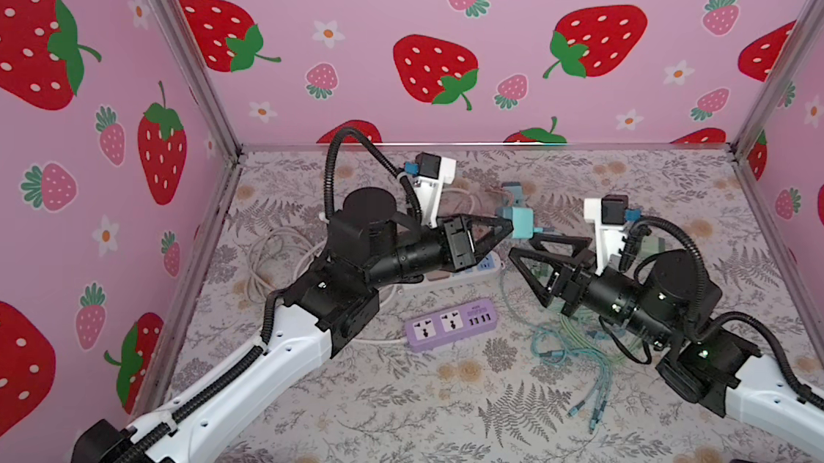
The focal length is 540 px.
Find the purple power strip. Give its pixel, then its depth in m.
(442, 328), 0.926 m
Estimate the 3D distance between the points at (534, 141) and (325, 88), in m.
0.495
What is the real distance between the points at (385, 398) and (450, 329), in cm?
15.5
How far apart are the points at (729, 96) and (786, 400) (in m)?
0.836
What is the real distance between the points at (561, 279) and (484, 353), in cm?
36.8
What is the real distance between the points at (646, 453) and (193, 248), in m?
0.938
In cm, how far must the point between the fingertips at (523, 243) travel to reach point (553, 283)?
8.0
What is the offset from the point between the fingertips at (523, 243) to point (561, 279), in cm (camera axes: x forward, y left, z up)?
-7.7, -3.5, -3.5
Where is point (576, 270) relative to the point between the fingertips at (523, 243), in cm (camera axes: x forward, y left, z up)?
-8.8, -5.0, -2.3
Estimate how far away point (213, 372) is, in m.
0.474
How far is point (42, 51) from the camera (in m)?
0.717
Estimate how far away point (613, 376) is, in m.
0.900
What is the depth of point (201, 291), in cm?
101.0
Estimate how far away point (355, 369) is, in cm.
91.3
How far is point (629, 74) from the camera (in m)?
1.129
